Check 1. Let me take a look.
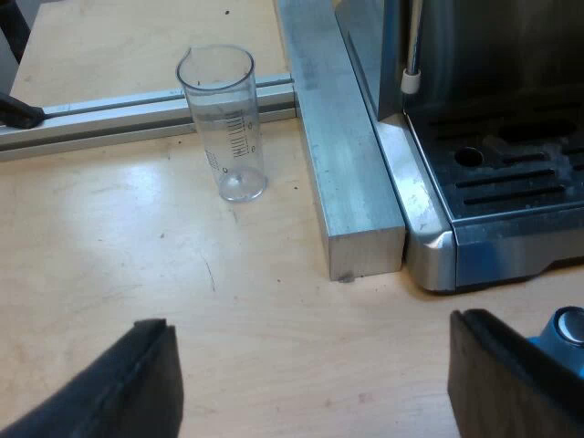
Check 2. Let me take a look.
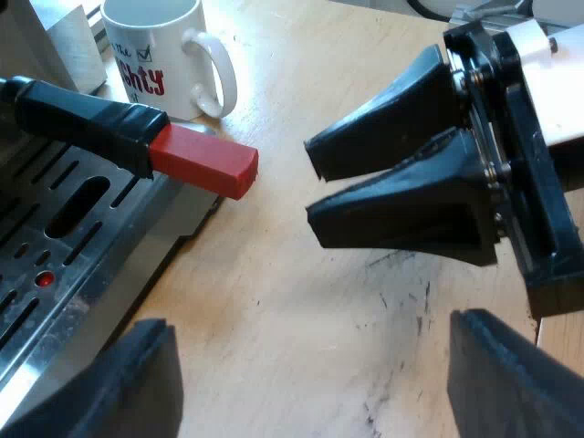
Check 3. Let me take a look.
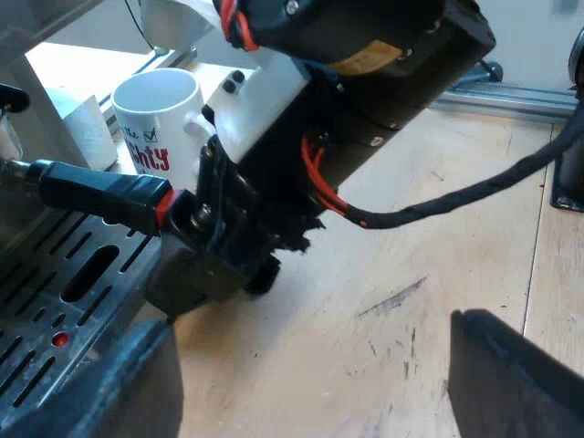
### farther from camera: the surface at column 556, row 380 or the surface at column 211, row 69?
Looking at the surface at column 556, row 380 and the surface at column 211, row 69, the one further back is the surface at column 211, row 69.

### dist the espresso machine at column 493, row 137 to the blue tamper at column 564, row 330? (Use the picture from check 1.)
As the crow flies, the espresso machine at column 493, row 137 to the blue tamper at column 564, row 330 is 0.161 meters.

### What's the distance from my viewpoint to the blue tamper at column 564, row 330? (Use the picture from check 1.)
The camera sees the blue tamper at column 564, row 330 at a depth of 0.282 meters.

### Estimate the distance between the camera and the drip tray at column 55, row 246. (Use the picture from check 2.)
The drip tray at column 55, row 246 lies at roughly 0.337 meters from the camera.

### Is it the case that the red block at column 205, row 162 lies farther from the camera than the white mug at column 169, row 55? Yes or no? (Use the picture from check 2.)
no

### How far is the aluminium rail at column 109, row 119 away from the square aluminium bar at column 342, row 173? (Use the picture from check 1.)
A straight line from the aluminium rail at column 109, row 119 to the square aluminium bar at column 342, row 173 would be 0.223 meters long.

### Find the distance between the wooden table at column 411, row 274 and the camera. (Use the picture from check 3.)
The distance between the lens and the wooden table at column 411, row 274 is 0.450 meters.

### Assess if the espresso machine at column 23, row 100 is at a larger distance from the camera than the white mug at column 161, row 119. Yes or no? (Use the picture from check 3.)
no

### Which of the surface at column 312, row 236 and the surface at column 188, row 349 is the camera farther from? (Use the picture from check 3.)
Between the surface at column 312, row 236 and the surface at column 188, row 349, the object deeper in the scene is the surface at column 312, row 236.

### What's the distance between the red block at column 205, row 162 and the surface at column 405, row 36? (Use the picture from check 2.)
A straight line from the red block at column 205, row 162 to the surface at column 405, row 36 would be 0.408 meters long.

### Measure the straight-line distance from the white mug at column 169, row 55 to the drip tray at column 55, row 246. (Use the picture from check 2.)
The white mug at column 169, row 55 and the drip tray at column 55, row 246 are 0.191 meters apart.

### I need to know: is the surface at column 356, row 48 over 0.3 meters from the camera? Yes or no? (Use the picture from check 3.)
no

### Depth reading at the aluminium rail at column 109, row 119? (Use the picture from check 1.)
Along the camera's viewing axis, the aluminium rail at column 109, row 119 is 0.481 meters out.

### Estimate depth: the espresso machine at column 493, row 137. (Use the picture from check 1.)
Measured from the camera, the espresso machine at column 493, row 137 is 0.393 meters away.

